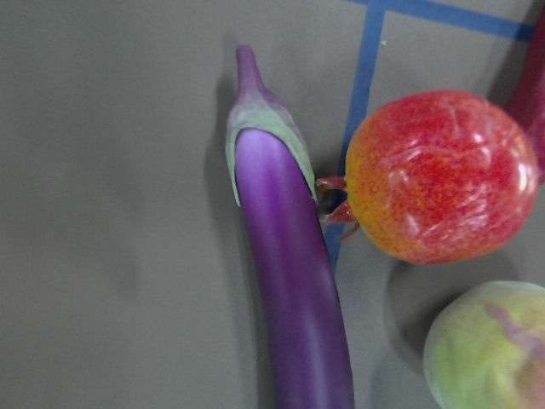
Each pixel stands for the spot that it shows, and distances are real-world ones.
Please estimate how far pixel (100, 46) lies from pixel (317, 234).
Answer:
Roughly 148 millimeters
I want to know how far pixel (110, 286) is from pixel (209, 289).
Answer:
Roughly 54 millimeters
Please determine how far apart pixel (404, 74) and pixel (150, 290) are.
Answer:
Roughly 189 millimeters
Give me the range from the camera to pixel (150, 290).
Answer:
Roughly 223 millimeters
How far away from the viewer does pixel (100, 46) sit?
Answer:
Roughly 205 millimeters
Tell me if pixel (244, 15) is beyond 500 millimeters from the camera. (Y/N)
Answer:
N
